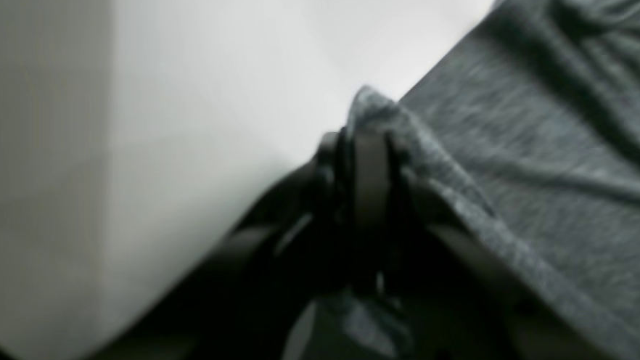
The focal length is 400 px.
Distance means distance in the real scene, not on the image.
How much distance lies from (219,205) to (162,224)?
0.084ft

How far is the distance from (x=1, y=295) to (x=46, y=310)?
0.02m

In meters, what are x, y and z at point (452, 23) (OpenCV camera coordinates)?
(0.078, -0.092, 0.226)

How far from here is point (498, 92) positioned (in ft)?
0.72

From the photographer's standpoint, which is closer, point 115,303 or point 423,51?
point 115,303

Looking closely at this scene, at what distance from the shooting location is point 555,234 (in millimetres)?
204

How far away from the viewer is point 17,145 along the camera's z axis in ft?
0.60

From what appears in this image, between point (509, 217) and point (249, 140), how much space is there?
0.463 feet

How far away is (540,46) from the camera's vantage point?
228 mm

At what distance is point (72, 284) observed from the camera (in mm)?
174

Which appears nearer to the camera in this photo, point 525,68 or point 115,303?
point 115,303

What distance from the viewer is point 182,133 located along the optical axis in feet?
0.63

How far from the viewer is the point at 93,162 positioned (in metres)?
0.18

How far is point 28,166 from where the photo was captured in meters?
0.18

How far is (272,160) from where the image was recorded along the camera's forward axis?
0.20m

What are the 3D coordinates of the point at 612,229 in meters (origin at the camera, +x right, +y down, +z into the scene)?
(0.165, 0.028, 0.208)

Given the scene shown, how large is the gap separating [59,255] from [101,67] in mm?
87

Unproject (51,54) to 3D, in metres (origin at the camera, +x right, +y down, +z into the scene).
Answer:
(-0.124, -0.058, 0.193)

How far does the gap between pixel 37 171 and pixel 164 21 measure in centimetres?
9.1
